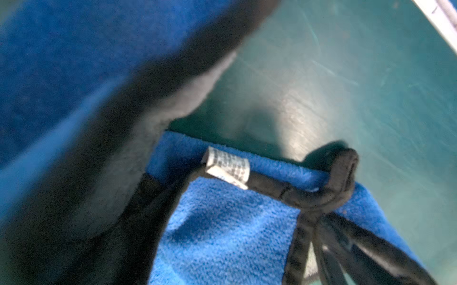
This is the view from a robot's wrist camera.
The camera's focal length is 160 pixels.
> Determine the displacement, expressed in the gripper frame, that brings the fingertips to the blue cloth at pixel x=227, y=236. Reply in plain English.
I can touch the blue cloth at pixel x=227, y=236 with my fingertips by moving 1 millimeter to the left, 7 millimeters down and 1 millimeter back.
